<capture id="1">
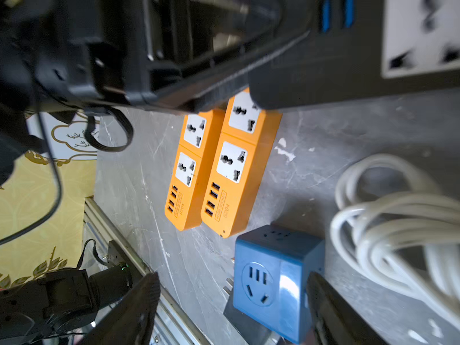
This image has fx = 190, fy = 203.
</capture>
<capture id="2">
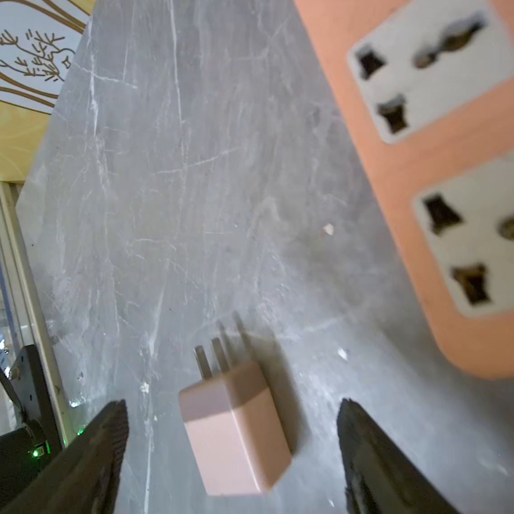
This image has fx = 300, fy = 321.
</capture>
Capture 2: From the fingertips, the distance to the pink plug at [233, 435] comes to 1.6 inches.
